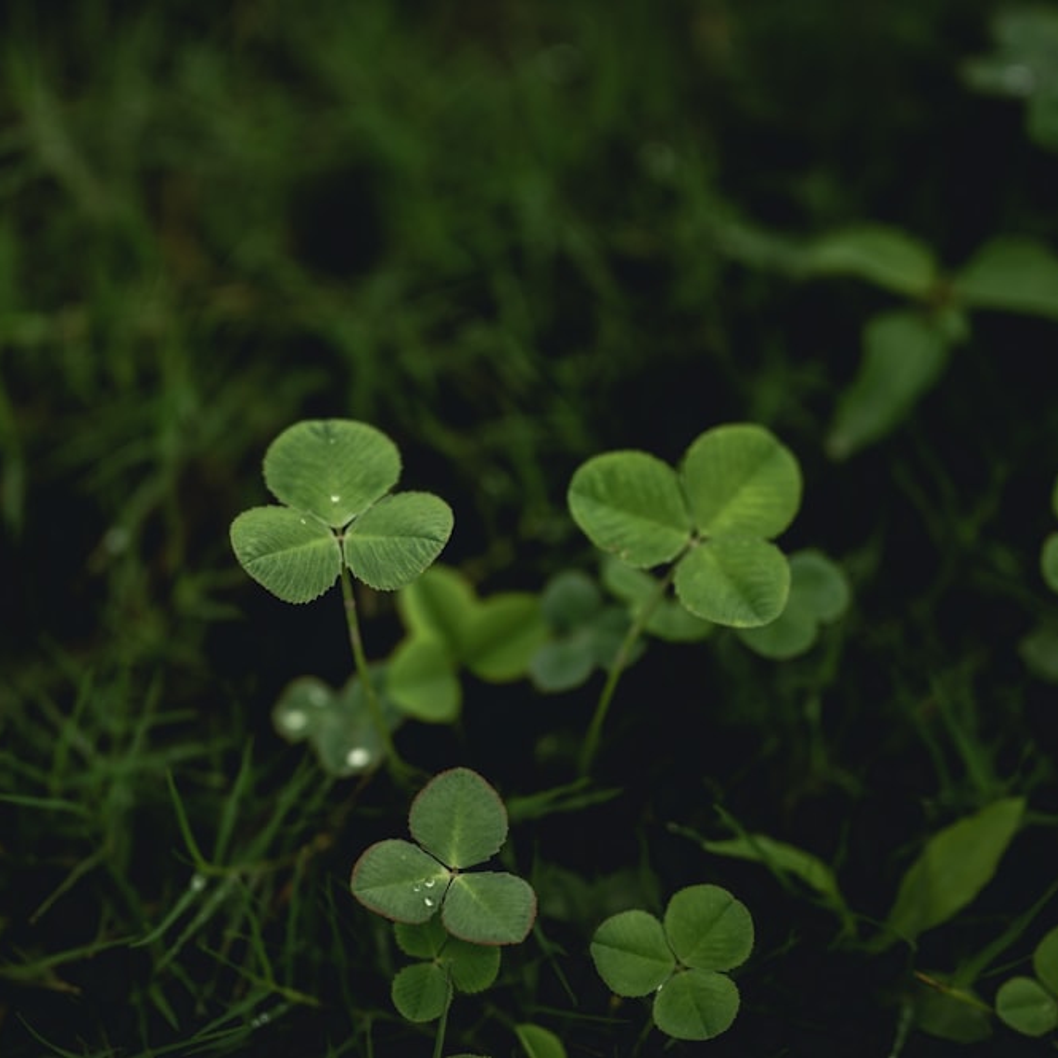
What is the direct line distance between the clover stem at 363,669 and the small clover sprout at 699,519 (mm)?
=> 49 millimeters
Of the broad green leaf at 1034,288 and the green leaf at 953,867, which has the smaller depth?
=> the green leaf
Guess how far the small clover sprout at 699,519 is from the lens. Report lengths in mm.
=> 198 millimeters
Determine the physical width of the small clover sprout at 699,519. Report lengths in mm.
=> 30 millimeters
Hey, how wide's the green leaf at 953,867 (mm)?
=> 10 millimeters
